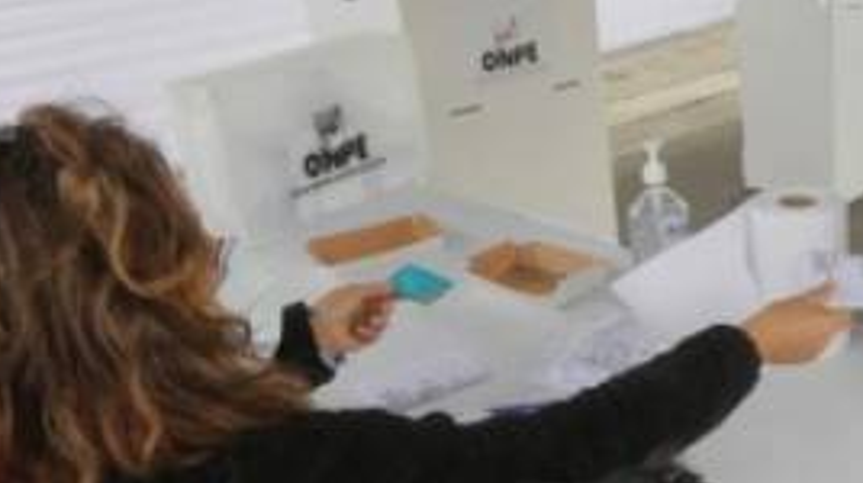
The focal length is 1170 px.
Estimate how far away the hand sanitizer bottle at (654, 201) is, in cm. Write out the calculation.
Opposite edges: (655, 139), (655, 254)
Physical size ≈ 21.0 cm
Apparent size = 254 - 139 = 115 px
Depth = focal length * physical size / apparent size = 1170 * 21.0 / 115 = 213.7 cm
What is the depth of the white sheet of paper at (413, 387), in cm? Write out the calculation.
Opposite edges: (358, 406), (481, 365)
Physical size ≈ 18.3 cm
Apparent size = sqrt((481 - 358)^2 + (406 - 365)^2) = 130 px
Depth = focal length * physical size / apparent size = 1170 * 18.3 / 130 = 164.7 cm
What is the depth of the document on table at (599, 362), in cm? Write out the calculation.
Opposite edges: (533, 384), (654, 333)
Physical size ≈ 18.3 cm
Apparent size = sqrt((654 - 533)^2 + (384 - 333)^2) = 131 px
Depth = focal length * physical size / apparent size = 1170 * 18.3 / 131 = 163.4 cm
